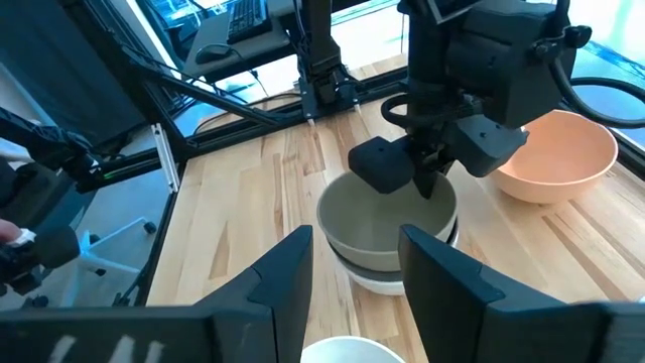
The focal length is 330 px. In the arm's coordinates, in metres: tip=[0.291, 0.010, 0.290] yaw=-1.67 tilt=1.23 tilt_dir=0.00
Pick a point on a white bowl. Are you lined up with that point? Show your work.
White bowl: pixel (339, 349)
Going straight down, the gripper lands: below the picture
Offset right in the picture ~ -0.066 m
Offset up in the picture ~ 0.064 m
Picture right, in the arm's axes = (cos(yaw), sin(yaw)) = (cos(-1.67), sin(-1.67)) = (-0.099, -0.995)
Picture up, in the arm's axes = (-sin(yaw), cos(yaw)) = (0.995, -0.099)
Move = offset right * picture right + offset up * picture up = -0.066 * (-0.099, -0.995) + 0.064 * (0.995, -0.099) = (0.070, 0.059) m
Target = tip + move = (0.291, 0.010) + (0.070, 0.059) = (0.361, 0.069) m
Distance to move = sqrt(0.070**2 + 0.059**2) = 0.092 m
Lined up (within 0.02 m)? 0.092 >= 0.02, so no
